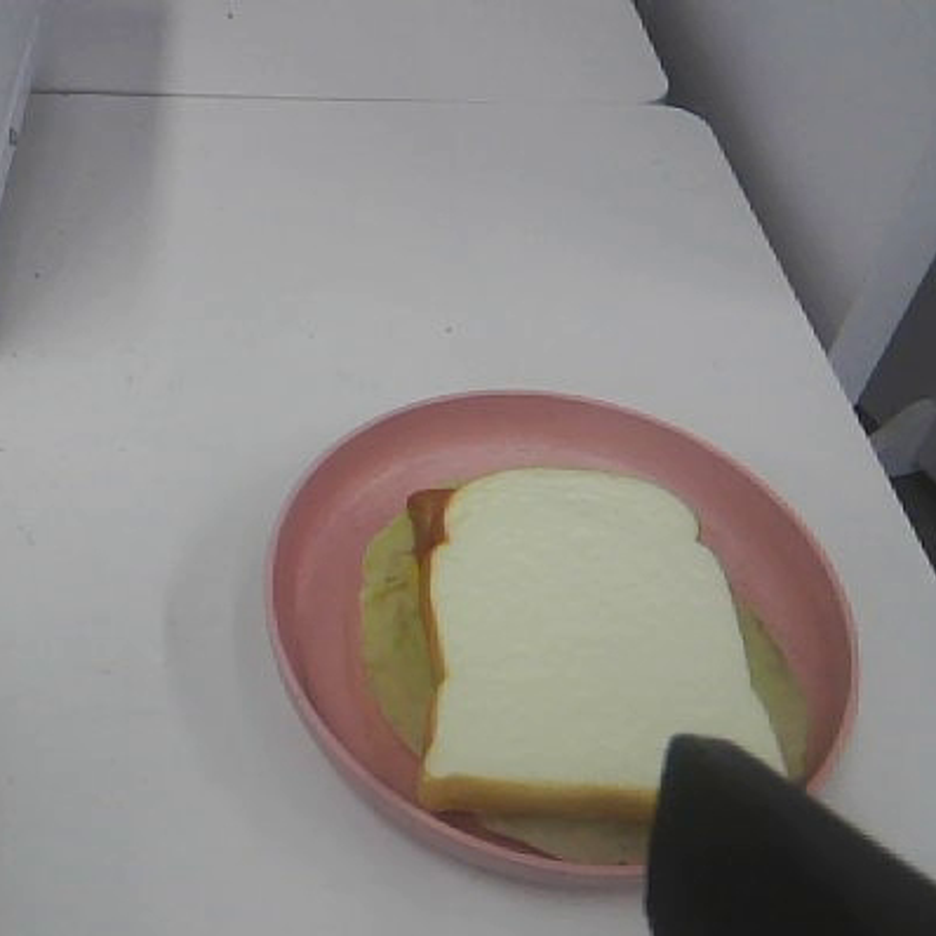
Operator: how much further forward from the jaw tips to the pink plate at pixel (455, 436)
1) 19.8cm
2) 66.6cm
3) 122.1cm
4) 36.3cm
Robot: 4)
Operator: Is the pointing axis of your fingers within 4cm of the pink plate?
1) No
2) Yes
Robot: 1)
